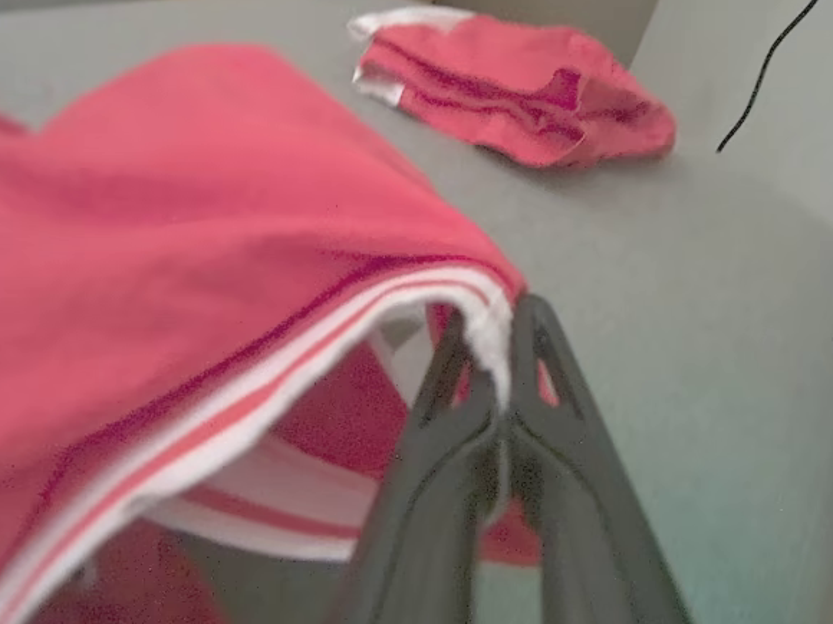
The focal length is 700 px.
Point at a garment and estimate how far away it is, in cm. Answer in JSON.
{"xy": [520, 86], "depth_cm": 36.3}
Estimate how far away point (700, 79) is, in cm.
95.8
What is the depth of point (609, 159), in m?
0.435
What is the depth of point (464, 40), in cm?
40.7
